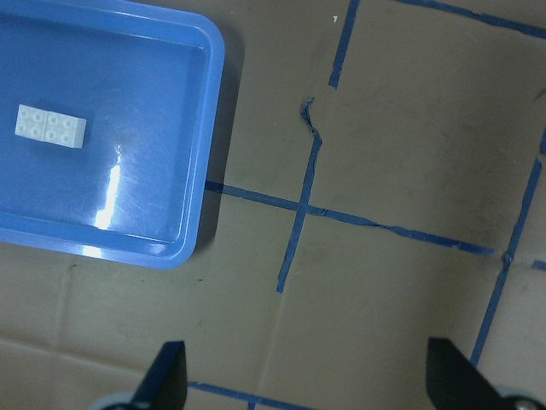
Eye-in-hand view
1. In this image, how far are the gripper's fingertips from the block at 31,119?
15.9 in
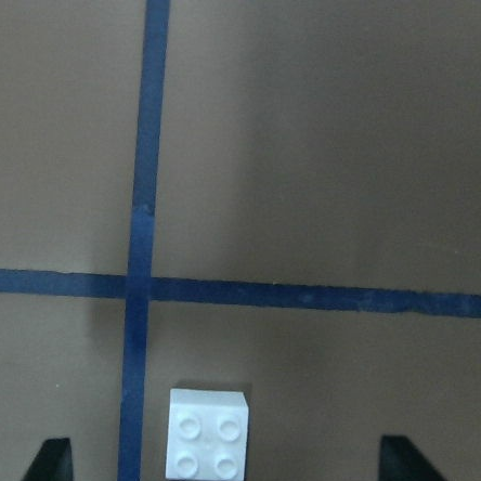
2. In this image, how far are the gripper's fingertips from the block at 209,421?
0.9 in
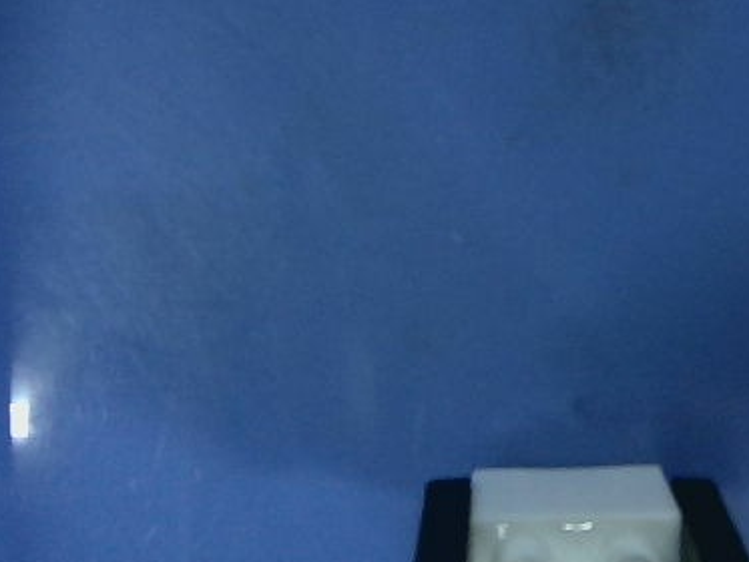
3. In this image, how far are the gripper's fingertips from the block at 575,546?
1.1 in
